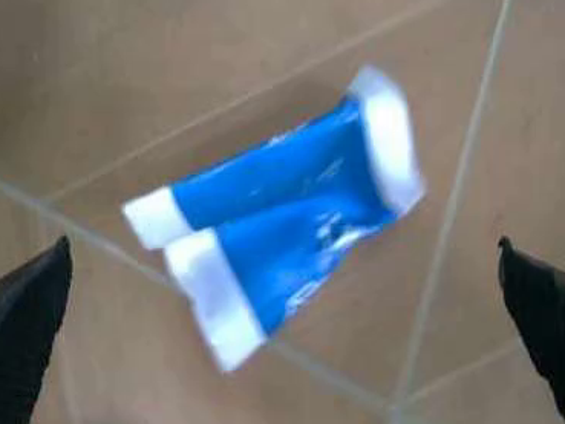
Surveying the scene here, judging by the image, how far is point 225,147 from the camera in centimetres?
29.1

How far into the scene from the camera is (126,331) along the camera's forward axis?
0.263 meters

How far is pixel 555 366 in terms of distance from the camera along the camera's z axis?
0.348 ft

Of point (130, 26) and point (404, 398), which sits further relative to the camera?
point (130, 26)

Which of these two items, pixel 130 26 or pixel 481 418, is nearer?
pixel 481 418

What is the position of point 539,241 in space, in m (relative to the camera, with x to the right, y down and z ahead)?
(0.131, 0.012, 0.267)

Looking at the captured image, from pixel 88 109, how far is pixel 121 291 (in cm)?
9.4

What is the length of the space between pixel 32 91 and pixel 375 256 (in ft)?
0.748

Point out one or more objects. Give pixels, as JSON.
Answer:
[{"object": "crushed blue wrapper", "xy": [282, 231]}]

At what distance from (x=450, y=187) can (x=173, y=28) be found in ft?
0.597

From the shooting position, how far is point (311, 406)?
0.249 meters

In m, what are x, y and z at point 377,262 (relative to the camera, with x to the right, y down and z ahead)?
(0.049, 0.020, 0.268)

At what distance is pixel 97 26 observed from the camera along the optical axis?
0.319 metres

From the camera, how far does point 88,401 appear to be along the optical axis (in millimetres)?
253

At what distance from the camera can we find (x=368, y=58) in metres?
0.302

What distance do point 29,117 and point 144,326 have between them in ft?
0.436

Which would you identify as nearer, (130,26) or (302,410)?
(302,410)

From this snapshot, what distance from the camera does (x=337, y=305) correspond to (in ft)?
0.860
